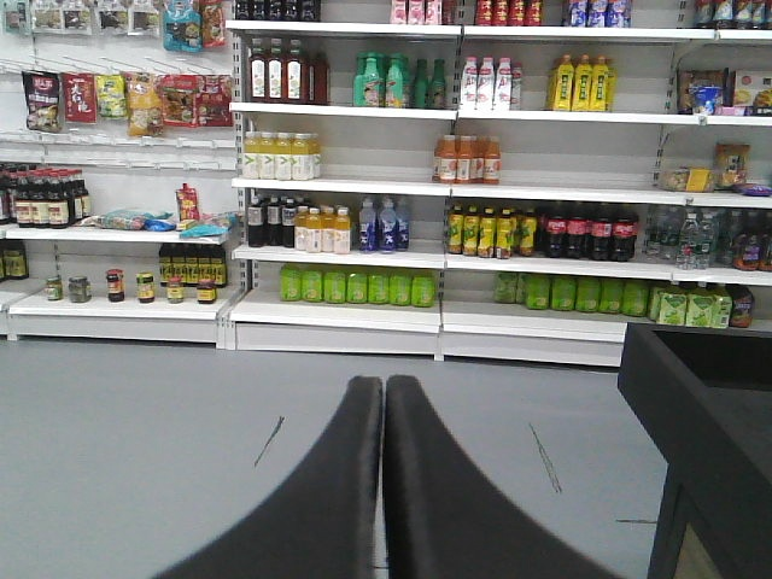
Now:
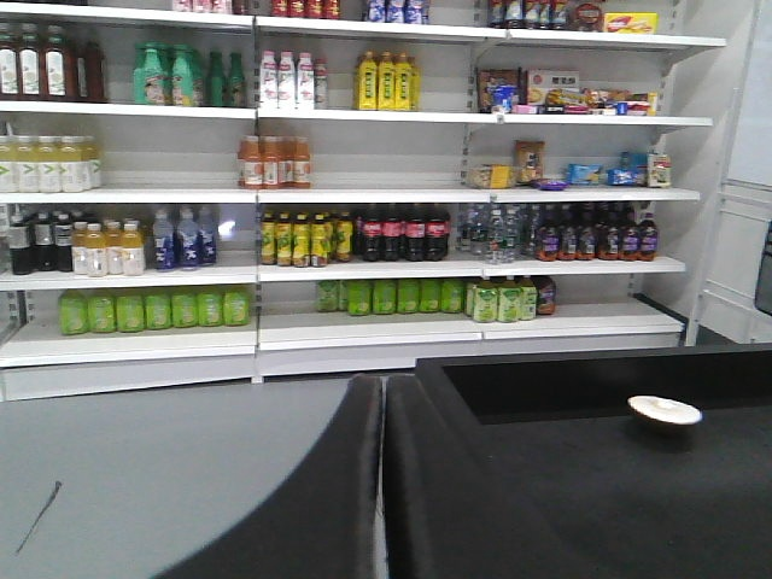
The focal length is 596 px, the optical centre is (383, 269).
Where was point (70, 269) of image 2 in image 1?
[292, 245]
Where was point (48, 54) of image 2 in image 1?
[290, 64]
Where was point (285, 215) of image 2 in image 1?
[473, 208]
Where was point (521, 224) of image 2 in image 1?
[718, 230]
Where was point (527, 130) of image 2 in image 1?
[731, 133]
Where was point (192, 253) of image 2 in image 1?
[390, 239]
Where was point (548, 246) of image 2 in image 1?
[748, 255]
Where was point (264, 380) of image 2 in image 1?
[445, 359]
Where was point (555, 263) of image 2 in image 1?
[755, 273]
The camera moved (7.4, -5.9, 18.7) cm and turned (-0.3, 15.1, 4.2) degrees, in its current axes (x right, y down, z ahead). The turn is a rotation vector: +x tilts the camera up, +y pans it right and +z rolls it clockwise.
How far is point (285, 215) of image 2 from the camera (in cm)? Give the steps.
Match in image 1: (473, 208)
Lens distortion: small
Without the rotation = (473, 208) rotated by (0.3, -15.1, -4.2) degrees = (310, 204)
Shift in x = 310 − 285 = 25 px
Pixels from centre = 310 − 383 = -73 px
Depth = (focal length × move right − pixels from centre × move ahead) / shift = (596 × 7.4 − (-73) × 18.7) / 25 = (4410.4 − (-1365.1)) / 25 = 5775.5 / 25 = 231.0 cm
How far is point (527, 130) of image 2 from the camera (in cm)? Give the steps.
Match in image 1: (731, 133)
Lens distortion: small
Without the rotation = (731, 133) rotated by (0.3, -15.1, -4.2) degrees = (536, 127)
Shift in x = 536 − 527 = 9 px, too small to triangulate
Depth ≈ 257.8 cm
